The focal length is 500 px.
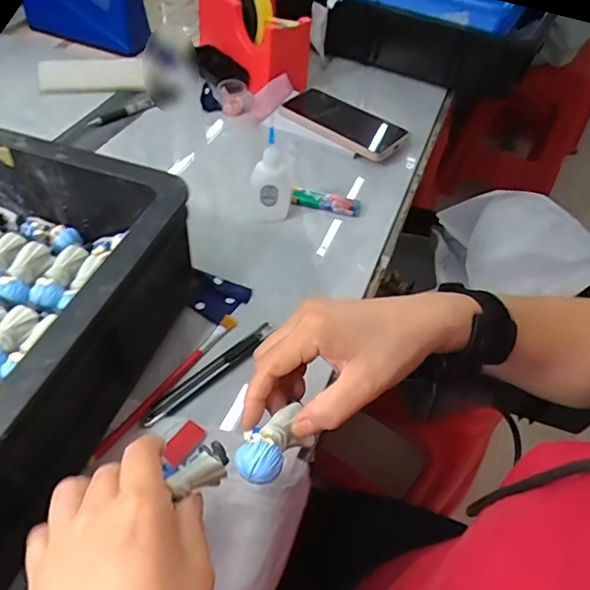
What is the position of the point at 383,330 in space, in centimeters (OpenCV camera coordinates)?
(5.3, 2.1, 30.4)

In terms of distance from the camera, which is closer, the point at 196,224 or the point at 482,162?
the point at 196,224

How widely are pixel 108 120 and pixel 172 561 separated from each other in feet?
1.750

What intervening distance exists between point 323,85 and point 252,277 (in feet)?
1.133

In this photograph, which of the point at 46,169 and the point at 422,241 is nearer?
the point at 46,169

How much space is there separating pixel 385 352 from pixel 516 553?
0.119 meters

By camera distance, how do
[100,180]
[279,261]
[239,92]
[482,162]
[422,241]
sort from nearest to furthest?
[100,180] → [279,261] → [239,92] → [422,241] → [482,162]

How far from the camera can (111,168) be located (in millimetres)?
375

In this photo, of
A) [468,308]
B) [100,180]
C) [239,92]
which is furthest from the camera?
[239,92]

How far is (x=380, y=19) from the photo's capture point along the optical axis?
588mm

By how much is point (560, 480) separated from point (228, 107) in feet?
1.738

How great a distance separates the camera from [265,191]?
1.570ft

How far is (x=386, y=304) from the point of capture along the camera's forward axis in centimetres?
31.8

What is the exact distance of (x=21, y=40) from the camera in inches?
28.91

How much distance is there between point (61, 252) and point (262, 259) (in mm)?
173

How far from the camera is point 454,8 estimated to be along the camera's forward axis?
18.88 inches

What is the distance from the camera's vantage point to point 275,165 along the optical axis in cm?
46.2

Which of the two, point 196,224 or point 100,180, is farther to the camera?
point 196,224

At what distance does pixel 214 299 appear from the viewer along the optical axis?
1.445ft

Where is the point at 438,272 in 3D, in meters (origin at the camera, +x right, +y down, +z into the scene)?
(0.186, -0.030, 0.655)

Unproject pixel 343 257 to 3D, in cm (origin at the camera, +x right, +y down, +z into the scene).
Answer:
(4.5, -3.5, 47.3)

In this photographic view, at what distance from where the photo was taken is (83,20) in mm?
707

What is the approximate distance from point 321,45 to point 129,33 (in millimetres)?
283
